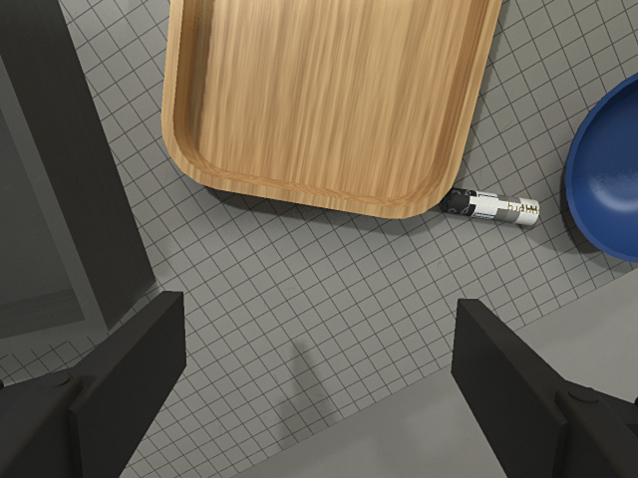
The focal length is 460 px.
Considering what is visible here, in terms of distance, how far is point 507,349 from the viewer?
3.98 inches

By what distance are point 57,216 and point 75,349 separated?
124 millimetres

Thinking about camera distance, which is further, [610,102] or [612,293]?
[612,293]

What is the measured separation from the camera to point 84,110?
0.231m

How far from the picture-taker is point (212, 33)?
9.16 inches

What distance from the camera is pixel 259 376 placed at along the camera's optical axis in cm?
28.8

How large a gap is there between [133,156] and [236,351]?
12.9 centimetres

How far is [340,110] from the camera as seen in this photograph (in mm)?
243

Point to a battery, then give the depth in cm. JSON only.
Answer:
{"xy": [490, 206], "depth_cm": 24.7}

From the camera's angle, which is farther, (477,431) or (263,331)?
(477,431)

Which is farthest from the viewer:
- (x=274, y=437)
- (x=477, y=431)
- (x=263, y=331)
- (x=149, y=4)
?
(x=477, y=431)

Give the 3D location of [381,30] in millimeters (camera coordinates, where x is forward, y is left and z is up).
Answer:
(233, -32, 106)

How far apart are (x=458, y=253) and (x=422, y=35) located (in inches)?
4.76

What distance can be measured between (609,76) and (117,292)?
10.89 inches

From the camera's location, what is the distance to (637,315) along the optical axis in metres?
1.178

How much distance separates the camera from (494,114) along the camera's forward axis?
24.8 centimetres

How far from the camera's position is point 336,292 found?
0.898 ft

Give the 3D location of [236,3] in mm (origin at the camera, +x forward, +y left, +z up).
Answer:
(229, 41, 118)
